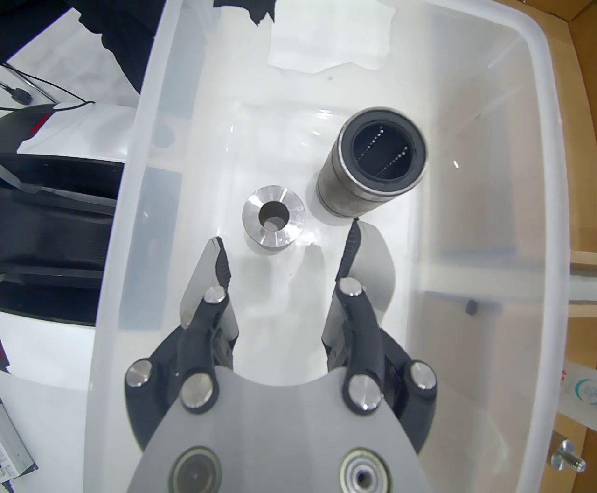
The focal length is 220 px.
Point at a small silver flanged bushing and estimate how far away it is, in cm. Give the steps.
Location: (274, 211)
Edges: (248, 197), (298, 235)
Span in pixels = √((298 - 248)² + (235 - 197)²) = 63 px
True span ≈ 3.7 cm
Depth = focal length · true span / span in pixels = 220 · 3.7 / 63 = 12.9 cm
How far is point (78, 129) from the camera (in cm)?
41.9
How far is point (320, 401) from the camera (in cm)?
5.6
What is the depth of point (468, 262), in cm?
13.4
